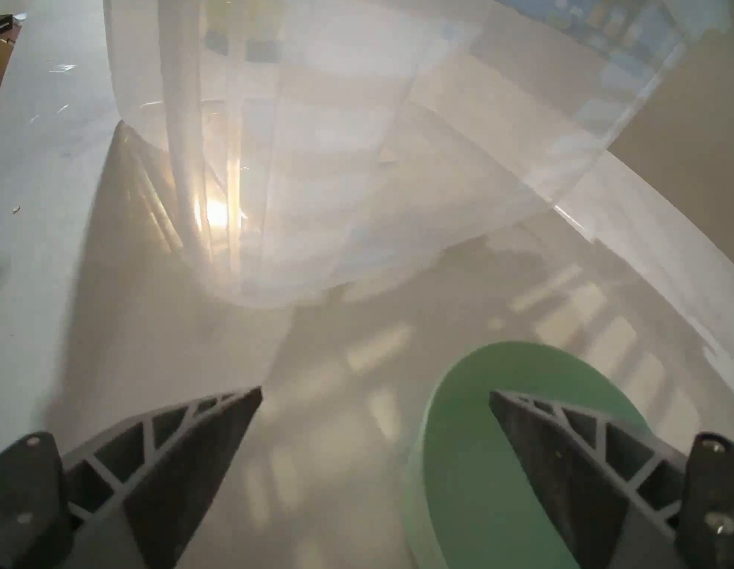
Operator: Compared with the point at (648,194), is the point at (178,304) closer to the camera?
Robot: yes
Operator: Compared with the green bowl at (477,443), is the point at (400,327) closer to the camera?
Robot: no
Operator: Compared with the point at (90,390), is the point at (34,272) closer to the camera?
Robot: no
